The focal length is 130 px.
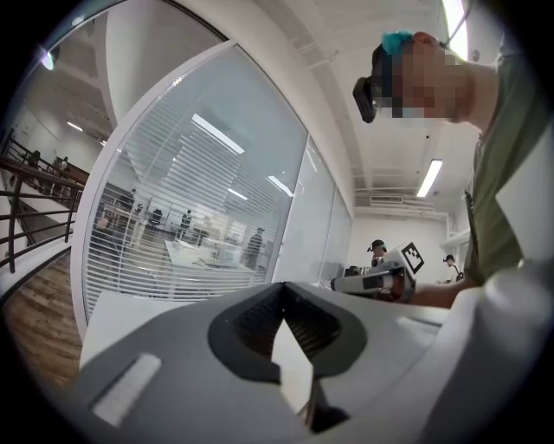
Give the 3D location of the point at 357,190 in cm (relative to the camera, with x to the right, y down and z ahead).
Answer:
(213.9, -82.4, 316.8)

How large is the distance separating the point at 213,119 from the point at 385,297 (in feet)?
2.957

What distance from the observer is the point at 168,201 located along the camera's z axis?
438 mm

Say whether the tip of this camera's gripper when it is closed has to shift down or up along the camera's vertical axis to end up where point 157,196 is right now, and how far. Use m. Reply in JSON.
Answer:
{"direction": "up", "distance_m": 0.149}

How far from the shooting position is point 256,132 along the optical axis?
0.723 meters

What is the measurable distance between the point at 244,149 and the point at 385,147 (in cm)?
265.2

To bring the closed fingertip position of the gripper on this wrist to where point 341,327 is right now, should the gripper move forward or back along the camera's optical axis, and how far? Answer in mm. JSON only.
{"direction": "back", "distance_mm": 65}

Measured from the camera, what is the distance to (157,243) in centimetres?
41.0

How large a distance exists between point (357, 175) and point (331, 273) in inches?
95.06

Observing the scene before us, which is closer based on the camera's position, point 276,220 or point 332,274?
point 276,220

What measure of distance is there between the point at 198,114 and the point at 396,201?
392.8 cm

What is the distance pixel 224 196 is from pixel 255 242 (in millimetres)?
346

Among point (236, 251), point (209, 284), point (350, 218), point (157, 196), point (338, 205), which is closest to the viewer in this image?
point (157, 196)

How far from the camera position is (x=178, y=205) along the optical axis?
472 millimetres

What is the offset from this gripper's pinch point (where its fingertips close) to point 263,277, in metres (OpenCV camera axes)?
(-0.112, 0.360, 0.786)

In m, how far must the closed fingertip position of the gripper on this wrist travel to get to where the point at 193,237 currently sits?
0.577

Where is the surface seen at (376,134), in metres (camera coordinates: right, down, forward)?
(1.686, -1.478, 1.684)

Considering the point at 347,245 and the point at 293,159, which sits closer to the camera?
the point at 293,159

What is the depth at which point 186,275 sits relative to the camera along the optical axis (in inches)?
19.69

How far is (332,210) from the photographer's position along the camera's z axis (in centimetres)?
186.3

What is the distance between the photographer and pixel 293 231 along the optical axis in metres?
1.080

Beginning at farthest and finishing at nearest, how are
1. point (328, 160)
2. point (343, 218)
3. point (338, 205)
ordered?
point (343, 218), point (338, 205), point (328, 160)

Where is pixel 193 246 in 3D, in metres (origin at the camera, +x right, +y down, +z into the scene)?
(-0.386, 0.119, 0.530)

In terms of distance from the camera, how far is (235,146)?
638 millimetres

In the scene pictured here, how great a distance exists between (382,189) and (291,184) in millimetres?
3125

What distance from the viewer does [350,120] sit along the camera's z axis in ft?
5.533

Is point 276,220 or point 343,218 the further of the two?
point 343,218
